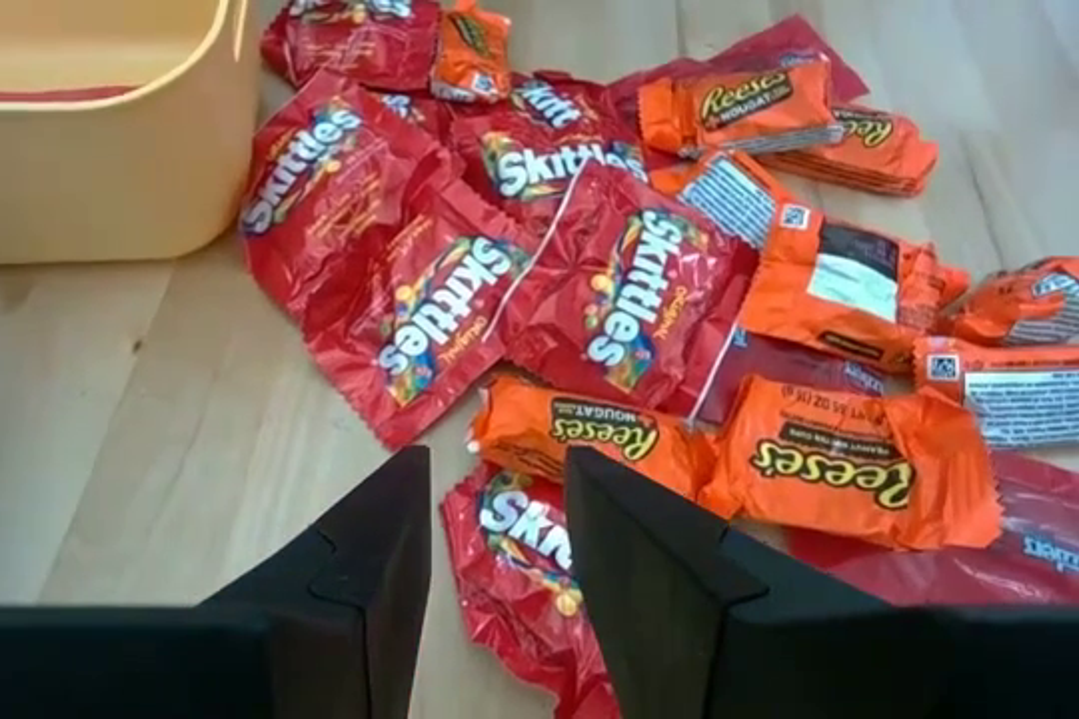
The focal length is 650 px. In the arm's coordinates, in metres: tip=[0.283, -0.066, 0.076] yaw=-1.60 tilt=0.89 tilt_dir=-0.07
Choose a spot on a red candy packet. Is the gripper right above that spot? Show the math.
Red candy packet: pixel (504, 508)
Going straight down, the gripper lands at: (473, 581)
Gap right in the picture ≈ 0.009 m
Gap up in the picture ≈ 0.019 m
Picture right, in the arm's axes = (cos(yaw), sin(yaw)) = (cos(-1.60), sin(-1.60)) = (-0.029, -1.000)
Picture up, in the arm's axes = (-sin(yaw), cos(yaw)) = (1.000, -0.029)
Move = gap right × picture right + gap up × picture up = 0.009 × (-0.029, -1.000) + 0.019 × (1.000, -0.029) = (0.019, -0.010) m
Target = tip + move = (0.283, -0.066) + (0.019, -0.010) = (0.302, -0.076) m
Length of the move = √(0.019² + (-0.010)²) = 0.021 m
Lined up (within 0.02 m)? 0.021 ≥ 0.02, so no
